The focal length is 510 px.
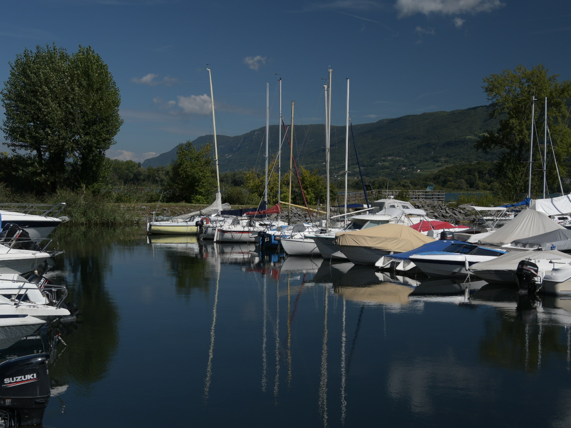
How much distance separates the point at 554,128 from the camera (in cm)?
5320

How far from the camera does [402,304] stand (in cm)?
1579

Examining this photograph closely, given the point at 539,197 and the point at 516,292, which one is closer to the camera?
the point at 516,292

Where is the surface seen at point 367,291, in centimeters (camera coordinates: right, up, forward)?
(290, -273, 1795)

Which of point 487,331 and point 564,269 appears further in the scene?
point 564,269

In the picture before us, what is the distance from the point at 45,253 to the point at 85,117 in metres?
33.4

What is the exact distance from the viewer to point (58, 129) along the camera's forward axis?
4477cm

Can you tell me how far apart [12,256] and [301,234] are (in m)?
15.1

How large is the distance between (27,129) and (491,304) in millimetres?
41833

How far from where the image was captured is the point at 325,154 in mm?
29559

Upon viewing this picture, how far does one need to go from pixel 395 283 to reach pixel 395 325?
6.81m

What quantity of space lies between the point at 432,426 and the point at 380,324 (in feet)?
19.5

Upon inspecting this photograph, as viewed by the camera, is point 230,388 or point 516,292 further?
point 516,292

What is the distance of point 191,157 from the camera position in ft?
190

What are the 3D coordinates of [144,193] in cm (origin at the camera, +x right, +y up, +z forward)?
(-1621, 235, 5931)

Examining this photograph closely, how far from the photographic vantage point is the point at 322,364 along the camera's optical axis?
10180 mm

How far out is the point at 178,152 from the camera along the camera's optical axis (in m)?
58.4

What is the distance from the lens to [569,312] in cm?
1445

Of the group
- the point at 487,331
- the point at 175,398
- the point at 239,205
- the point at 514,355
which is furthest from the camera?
the point at 239,205

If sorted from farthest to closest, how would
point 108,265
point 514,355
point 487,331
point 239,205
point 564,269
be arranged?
point 239,205 → point 108,265 → point 564,269 → point 487,331 → point 514,355

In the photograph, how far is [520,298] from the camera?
53.8 feet

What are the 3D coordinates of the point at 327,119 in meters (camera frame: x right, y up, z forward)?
(2.52, 5.66, 30.70)

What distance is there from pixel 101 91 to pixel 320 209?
81.5ft
